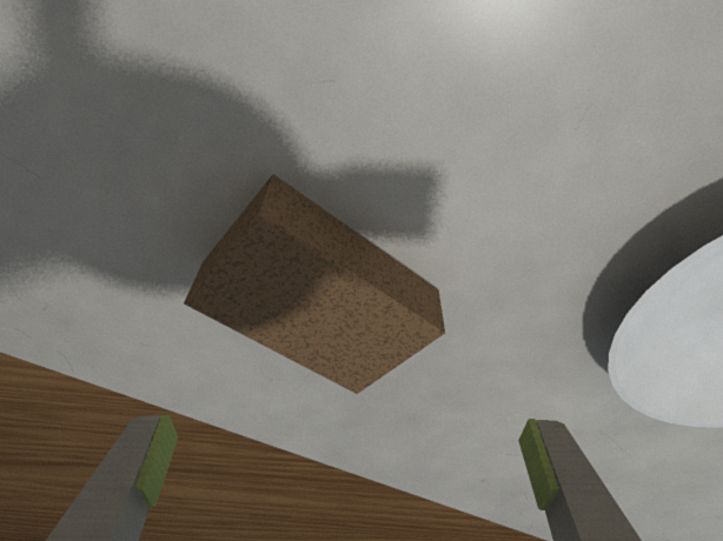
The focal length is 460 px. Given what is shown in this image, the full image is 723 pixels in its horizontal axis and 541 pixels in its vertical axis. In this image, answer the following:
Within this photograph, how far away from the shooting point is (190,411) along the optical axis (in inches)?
10.93

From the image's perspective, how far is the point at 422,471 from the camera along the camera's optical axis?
0.317 m

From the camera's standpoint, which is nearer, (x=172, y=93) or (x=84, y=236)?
(x=172, y=93)

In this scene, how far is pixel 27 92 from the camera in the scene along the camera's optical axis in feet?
0.514

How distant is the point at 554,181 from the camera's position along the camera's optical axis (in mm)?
173

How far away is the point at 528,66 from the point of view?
0.484 ft

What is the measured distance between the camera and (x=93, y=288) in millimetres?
215

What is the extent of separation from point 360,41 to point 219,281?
96 millimetres

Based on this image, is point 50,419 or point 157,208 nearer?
point 157,208

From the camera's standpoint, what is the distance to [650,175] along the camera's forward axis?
171 millimetres

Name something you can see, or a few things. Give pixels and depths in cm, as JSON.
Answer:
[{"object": "box", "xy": [316, 291], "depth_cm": 17.4}]

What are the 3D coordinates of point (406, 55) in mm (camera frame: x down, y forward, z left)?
(-68, 146, -14)

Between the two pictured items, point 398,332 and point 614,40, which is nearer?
point 614,40

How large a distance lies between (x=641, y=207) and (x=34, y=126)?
0.227 meters

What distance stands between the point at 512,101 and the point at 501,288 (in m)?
0.085

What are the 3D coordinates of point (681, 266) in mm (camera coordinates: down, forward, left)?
(-1, 169, -116)

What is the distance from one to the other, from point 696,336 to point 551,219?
10.4cm

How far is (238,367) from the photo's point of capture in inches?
9.82
